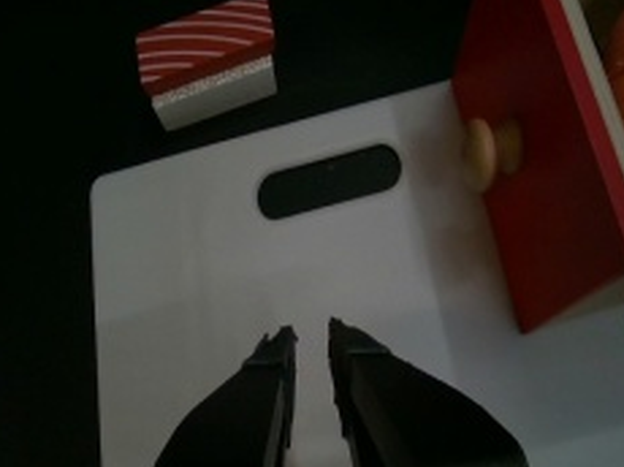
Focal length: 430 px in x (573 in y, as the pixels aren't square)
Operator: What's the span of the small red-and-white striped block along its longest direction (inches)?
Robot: 2.9
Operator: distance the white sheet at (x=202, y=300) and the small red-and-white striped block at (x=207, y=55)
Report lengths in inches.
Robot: 3.9
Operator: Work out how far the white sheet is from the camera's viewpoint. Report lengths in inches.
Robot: 9.1
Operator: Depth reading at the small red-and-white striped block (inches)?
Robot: 9.1
